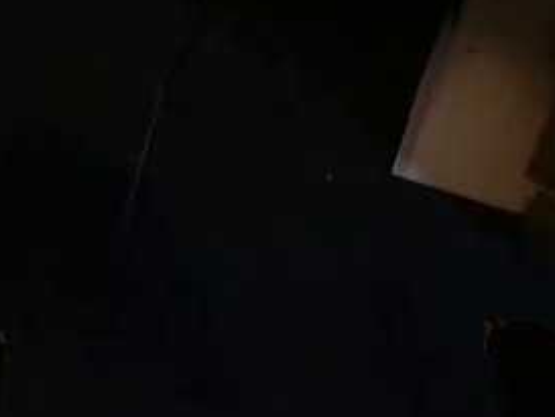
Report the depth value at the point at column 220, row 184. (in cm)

66.3 cm

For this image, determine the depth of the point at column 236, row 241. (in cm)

67.8 cm

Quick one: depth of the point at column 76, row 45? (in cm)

60.1 cm

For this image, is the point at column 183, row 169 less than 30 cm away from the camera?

No

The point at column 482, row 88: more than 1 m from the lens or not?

No

